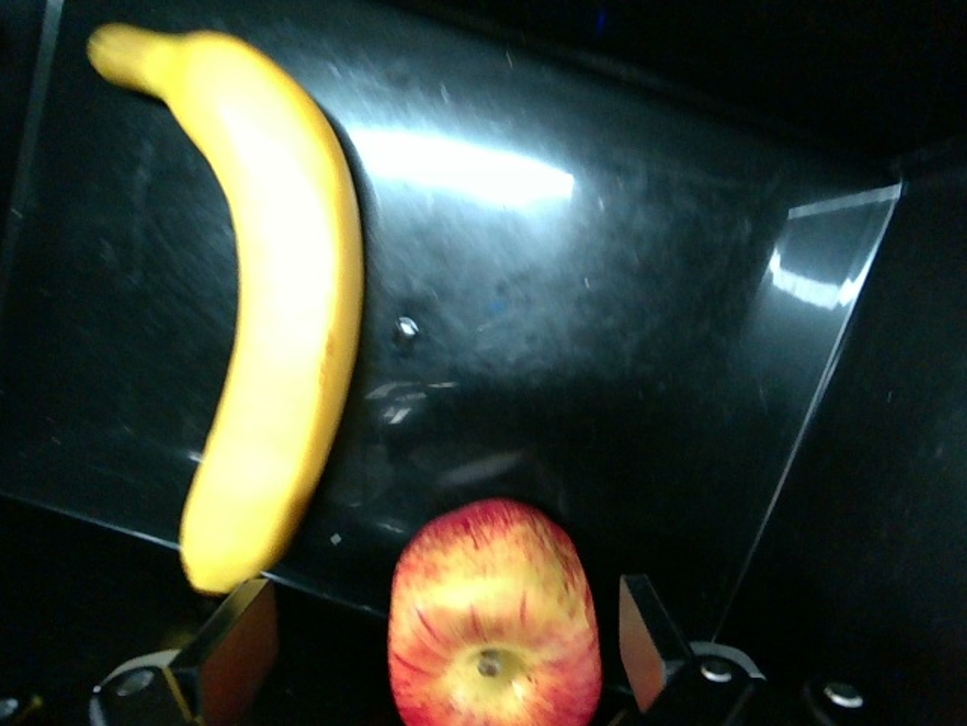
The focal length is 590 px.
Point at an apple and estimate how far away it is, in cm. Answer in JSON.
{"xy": [491, 608], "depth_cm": 16.3}
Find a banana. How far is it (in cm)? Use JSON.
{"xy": [263, 135], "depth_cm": 17.5}
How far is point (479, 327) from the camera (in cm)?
21.5
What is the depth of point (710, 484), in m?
0.223
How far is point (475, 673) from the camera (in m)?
0.169
